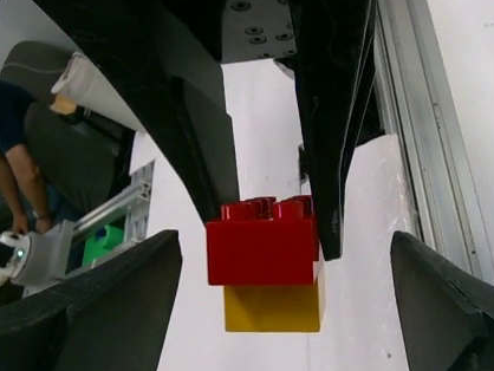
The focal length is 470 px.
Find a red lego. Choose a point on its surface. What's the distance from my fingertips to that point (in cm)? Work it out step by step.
Where the fingertips would meet: pixel (283, 241), depth ≈ 14.9 cm
Red lego: pixel (264, 243), depth ≈ 13.5 cm
Forward = object depth − fingertip depth = 13.5 − 14.9 = -1.4 cm
Right of the fingertips ≈ -0.5 cm
Down from the fingertips ≈ -0.1 cm
Straight-line distance = √(forward² + right² + down²) = √((-1.4)² + (-0.5)² + (-0.1)²) = 1.5 cm
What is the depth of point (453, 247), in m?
0.443
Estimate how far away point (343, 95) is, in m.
0.127
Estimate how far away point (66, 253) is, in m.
0.979
